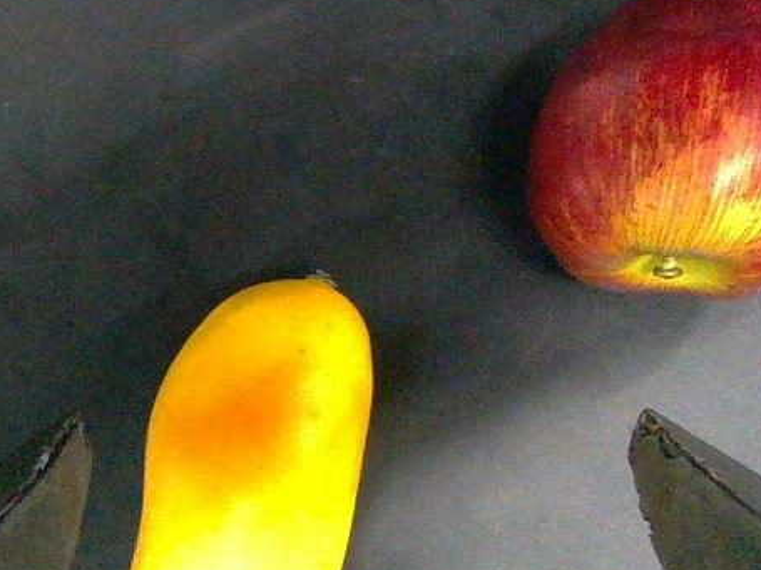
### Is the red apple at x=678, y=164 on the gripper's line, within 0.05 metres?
Nope.

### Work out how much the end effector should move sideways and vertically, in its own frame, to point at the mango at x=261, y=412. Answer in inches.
0.6 inches to the left / 1.8 inches down.

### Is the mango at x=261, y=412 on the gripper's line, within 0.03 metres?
Nope.

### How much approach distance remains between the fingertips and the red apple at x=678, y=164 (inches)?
About 2.7 inches.

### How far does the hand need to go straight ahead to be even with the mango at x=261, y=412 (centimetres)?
About 5.4 centimetres.

